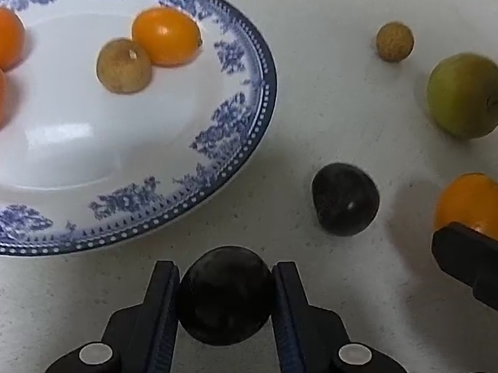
[request] ok so the dark plum at [225, 304] and the blue-patterned white plate at [230, 122], which one is further away from the camera in this shot
[reply] blue-patterned white plate
[request] ok so the small longan at [394, 42] and the green apple at [466, 94], which one is further away from the camera in this shot
[reply] small longan
[request] If you stretched a string from the brown longan at [125, 66] straight to the small longan at [394, 42], how long would it be? Give it in meters.
[reply] 0.165
[request] Could you tell me the width of the dark plum at [225, 304]? Give it in meters.
[reply] 0.025
[request] Estimate, in the real 3D scene, the distance from the blue-patterned white plate at [230, 122] to the green apple at [466, 94]. Give it in meters.
[reply] 0.124
